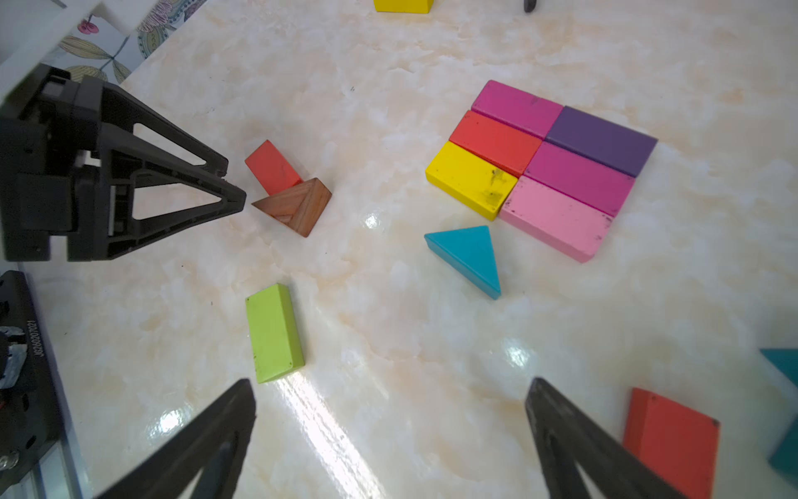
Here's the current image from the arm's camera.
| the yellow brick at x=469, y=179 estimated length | 5.9 centimetres |
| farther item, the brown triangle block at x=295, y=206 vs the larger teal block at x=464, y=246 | the brown triangle block |
